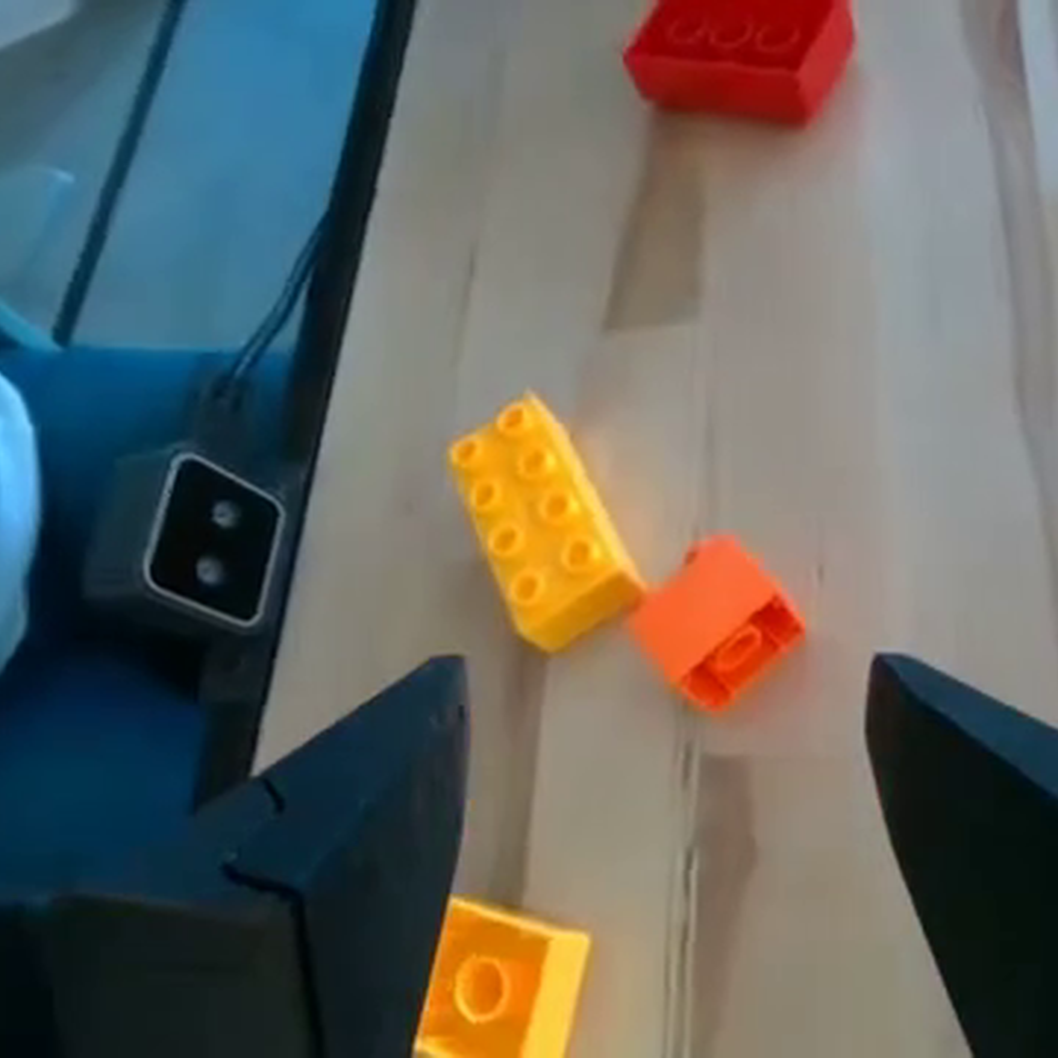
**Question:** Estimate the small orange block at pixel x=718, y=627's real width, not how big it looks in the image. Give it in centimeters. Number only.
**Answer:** 3.2

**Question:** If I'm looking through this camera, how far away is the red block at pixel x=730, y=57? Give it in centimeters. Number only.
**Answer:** 28.9

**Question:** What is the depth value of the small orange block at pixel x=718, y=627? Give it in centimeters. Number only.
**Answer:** 20.9

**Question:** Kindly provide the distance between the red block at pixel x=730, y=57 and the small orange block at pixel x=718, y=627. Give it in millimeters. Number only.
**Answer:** 184

